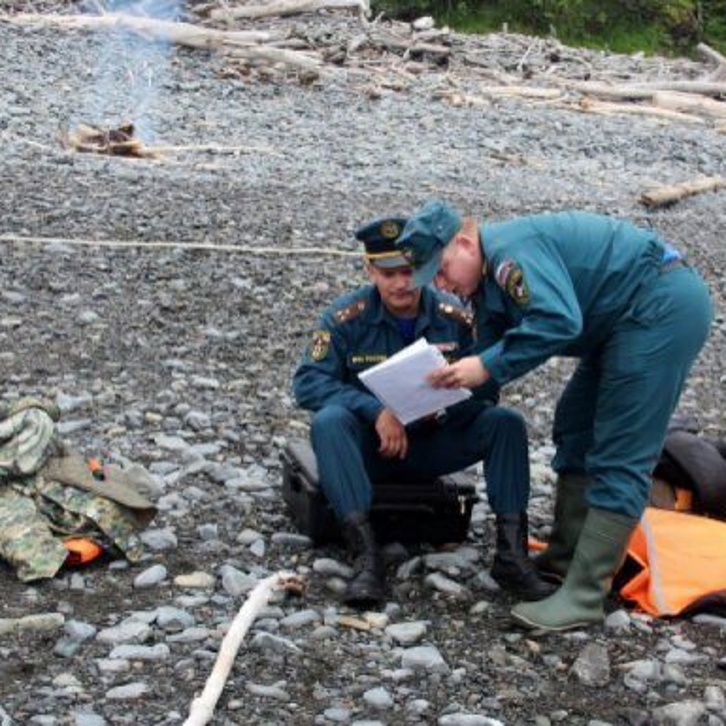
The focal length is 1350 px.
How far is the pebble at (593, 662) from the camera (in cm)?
465.6
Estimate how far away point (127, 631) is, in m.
4.578
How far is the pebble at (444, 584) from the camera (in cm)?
522.7
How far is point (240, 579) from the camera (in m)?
5.062
